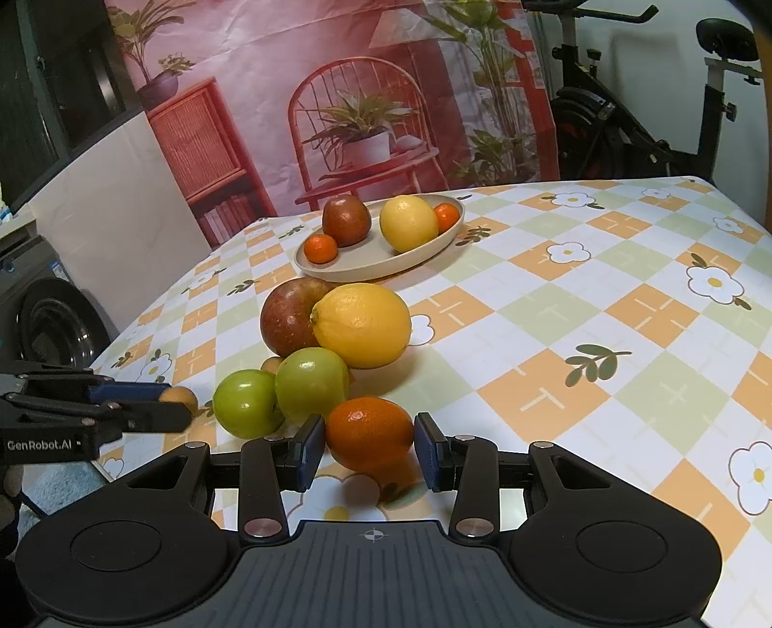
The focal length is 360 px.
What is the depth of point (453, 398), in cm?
20.3
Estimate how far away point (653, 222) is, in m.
0.27
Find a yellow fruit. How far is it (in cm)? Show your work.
Position in the image: (360, 321)
Edges: (325, 295), (402, 352)
Size in pixels = √((402 − 325)² + (352 − 295)²) = 96 px
Real size ≈ 5.9 cm
Distance = focal length × real size ÷ size in pixels = 360 × 5.9 ÷ 96 = 22.1 cm
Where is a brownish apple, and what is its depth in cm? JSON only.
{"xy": [285, 317], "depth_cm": 24.2}
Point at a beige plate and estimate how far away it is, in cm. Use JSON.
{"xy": [365, 269], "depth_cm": 31.8}
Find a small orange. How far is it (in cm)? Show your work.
Position in the image: (368, 433)
Edges: (358, 398), (380, 468)
Size in pixels = √((380 − 358)² + (468 − 398)²) = 73 px
Real size ≈ 3.0 cm
Distance = focal length × real size ÷ size in pixels = 360 × 3.0 ÷ 73 = 14.8 cm
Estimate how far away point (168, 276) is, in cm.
121.4
